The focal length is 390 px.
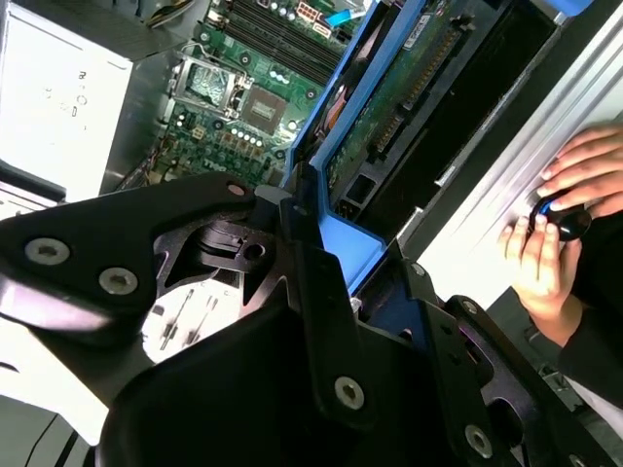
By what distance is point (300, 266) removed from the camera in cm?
9.0

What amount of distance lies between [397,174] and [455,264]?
1.514 ft

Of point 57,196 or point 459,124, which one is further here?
point 57,196

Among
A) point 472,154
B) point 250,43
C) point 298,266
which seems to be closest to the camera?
point 298,266

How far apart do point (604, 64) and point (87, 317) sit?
1.779ft

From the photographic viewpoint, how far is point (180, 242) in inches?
3.67

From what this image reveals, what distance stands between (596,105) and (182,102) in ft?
1.52

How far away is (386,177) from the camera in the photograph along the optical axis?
131 mm

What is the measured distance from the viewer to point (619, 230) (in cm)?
59.8

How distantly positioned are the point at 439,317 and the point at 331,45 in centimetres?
34.8

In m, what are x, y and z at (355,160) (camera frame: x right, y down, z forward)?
(0.016, -0.025, 0.136)

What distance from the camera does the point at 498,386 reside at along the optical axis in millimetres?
102

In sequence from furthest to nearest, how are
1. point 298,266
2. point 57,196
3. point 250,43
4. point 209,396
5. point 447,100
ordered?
point 250,43
point 57,196
point 447,100
point 298,266
point 209,396

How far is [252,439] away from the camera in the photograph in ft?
0.19

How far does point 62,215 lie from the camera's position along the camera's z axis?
74 millimetres

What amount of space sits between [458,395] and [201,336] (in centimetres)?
56.4

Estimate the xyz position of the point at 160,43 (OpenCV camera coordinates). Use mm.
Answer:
(-129, -162, 329)

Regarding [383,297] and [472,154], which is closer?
[383,297]

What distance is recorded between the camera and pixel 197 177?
106mm

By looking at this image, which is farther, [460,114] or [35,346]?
[460,114]

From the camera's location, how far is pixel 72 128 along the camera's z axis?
0.28 meters

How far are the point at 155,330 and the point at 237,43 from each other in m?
0.42

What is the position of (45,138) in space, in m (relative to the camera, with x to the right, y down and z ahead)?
(-0.196, -0.069, 0.281)
